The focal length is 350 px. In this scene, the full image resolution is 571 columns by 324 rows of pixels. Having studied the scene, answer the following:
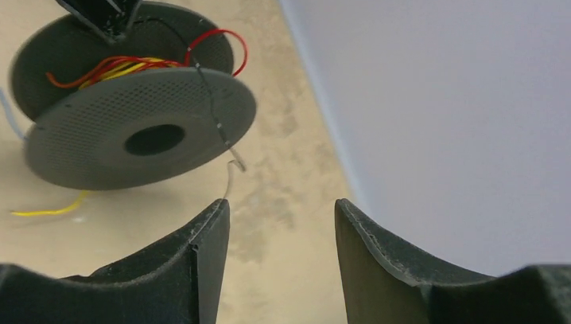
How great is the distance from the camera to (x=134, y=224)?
393 millimetres

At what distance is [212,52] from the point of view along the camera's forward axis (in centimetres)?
31.1

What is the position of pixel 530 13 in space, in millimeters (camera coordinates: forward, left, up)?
(480, -341, 206)

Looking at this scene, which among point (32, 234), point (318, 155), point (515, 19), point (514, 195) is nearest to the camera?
point (32, 234)

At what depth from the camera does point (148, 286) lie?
0.193 feet

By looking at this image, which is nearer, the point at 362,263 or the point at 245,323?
the point at 362,263

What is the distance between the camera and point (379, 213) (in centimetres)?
66.6

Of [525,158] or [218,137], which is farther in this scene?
[525,158]

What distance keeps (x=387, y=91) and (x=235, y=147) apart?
308 mm

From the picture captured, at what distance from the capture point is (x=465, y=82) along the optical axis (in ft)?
1.811

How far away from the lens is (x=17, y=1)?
1.240ft

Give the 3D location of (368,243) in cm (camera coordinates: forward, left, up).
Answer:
(9.2, -2.2, -2.2)

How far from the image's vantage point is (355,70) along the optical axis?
0.674 m

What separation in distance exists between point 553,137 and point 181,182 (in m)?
0.526

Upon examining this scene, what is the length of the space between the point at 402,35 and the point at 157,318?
0.636 meters

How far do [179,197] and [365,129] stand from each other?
0.397m

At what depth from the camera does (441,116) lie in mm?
587

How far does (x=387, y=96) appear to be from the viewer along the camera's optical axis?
2.107 feet

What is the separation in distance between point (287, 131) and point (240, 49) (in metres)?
0.162

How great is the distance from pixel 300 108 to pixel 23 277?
642mm

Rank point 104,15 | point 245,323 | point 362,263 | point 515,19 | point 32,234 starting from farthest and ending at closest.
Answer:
1. point 515,19
2. point 245,323
3. point 32,234
4. point 104,15
5. point 362,263

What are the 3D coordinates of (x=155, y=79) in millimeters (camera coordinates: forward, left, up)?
(239, 90, 57)

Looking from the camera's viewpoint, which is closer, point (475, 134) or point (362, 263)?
point (362, 263)
